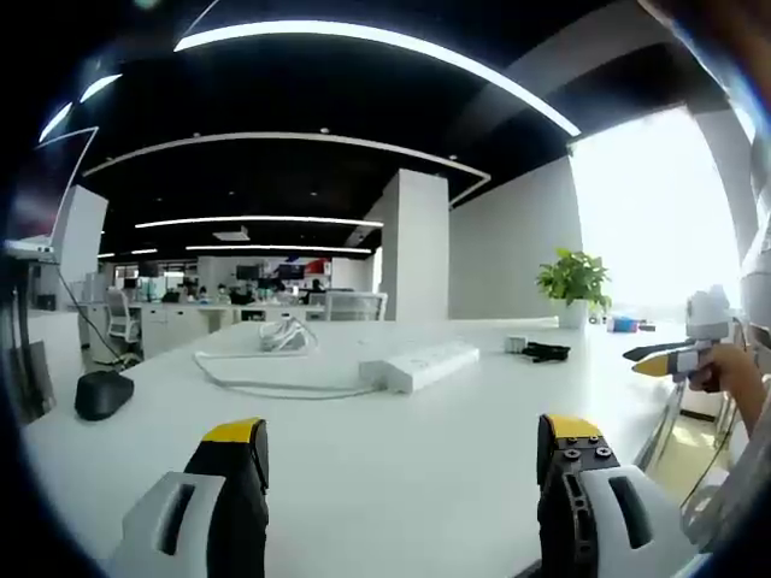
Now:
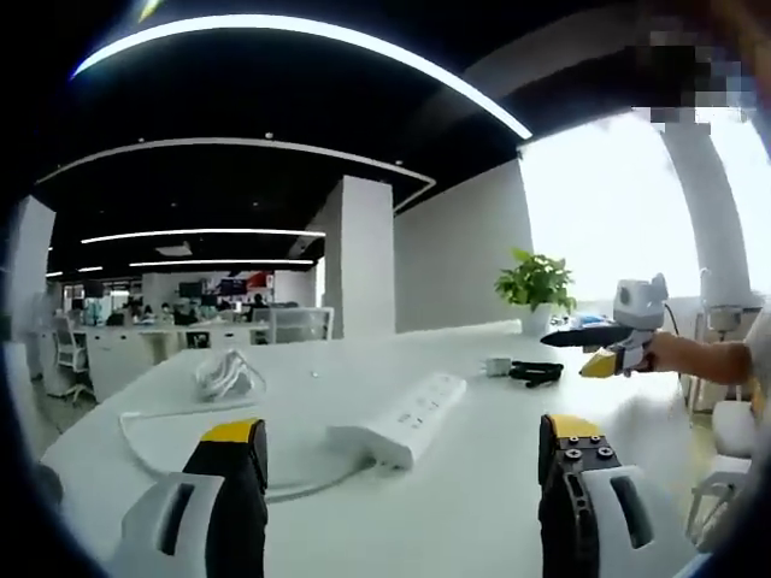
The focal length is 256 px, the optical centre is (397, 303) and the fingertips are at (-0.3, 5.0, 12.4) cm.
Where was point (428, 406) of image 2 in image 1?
[439, 358]
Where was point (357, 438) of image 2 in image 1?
[377, 370]
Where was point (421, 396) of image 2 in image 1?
[436, 352]
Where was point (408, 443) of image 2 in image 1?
[412, 374]
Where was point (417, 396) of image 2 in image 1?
[433, 352]
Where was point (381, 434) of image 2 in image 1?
[394, 365]
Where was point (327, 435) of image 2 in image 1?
[358, 371]
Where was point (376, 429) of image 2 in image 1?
[392, 362]
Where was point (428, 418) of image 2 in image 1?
[435, 365]
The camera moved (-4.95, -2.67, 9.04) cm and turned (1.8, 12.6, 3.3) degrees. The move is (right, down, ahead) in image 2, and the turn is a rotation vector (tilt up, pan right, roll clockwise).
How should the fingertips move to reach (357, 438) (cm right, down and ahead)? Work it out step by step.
In image 1: (377, 370)
Lens distortion: too large to triangulate
Estimated depth ≈ 20.8 cm
Right of the camera ≈ -3.7 cm
Down from the camera ≈ 12.3 cm
Offset = (right, down, depth) − fingertips = (-3.7, 12.3, 20.8) − (-0.3, 5.0, 12.4) = (-3.4, 7.3, 8.4) cm
Between the fingers? no
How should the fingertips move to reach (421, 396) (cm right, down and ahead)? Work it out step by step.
In image 1: (436, 352)
Lens distortion: small
Corrected for the turn = (436, 352) rotated by (-1.8, -12.6, -3.3) degrees = (382, 359)
Shift in x = 382 − 421 = -39 px
Pixels from centre = 382 − 397 = -15 px
Depth = (focal length × move right − pixels from centre × move ahead) / shift = (256 × (-4.95) − (-15) × 9.04) / (-39) = (-1267.2 − (-135.6)) / (-39) = -1131.6 / (-39) = 29.0 cm
Right of the camera ≈ 2.8 cm
Down from the camera ≈ 11.1 cm
Offset = (right, down, depth) − fingertips = (2.8, 11.1, 29.0) − (-0.3, 5.0, 12.4) = (3.1, 6.1, 16.6) cm
Between the fingers? no
